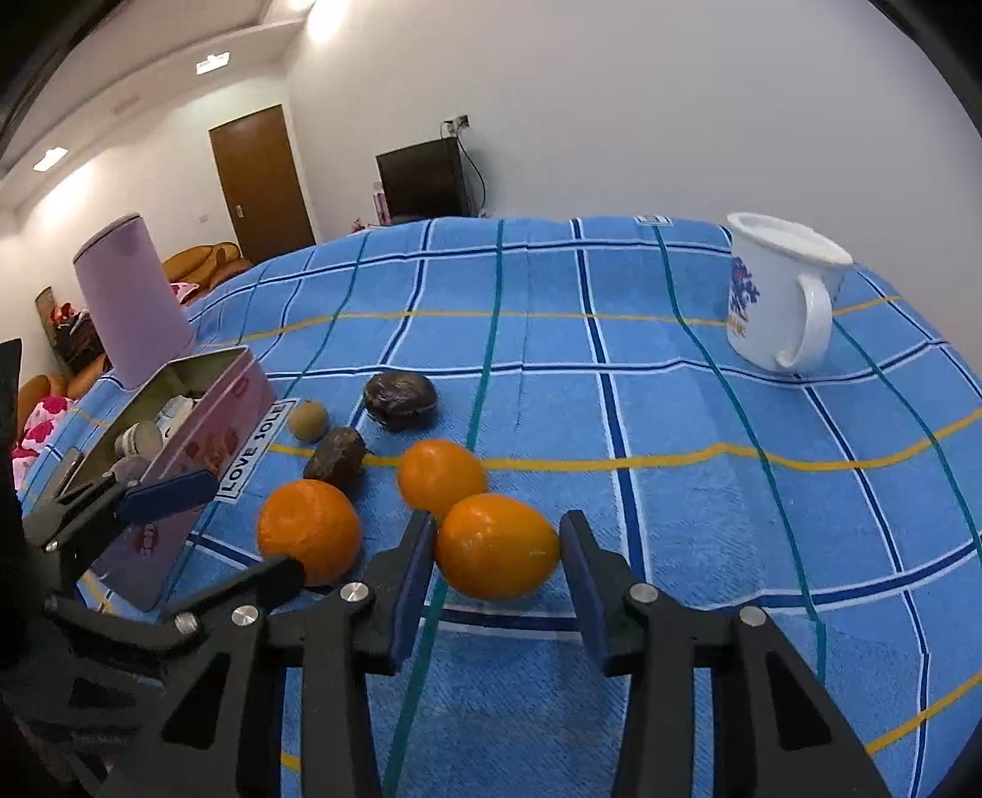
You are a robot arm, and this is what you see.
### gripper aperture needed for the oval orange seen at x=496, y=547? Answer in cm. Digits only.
3.7

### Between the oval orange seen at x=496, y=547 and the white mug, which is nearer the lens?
oval orange

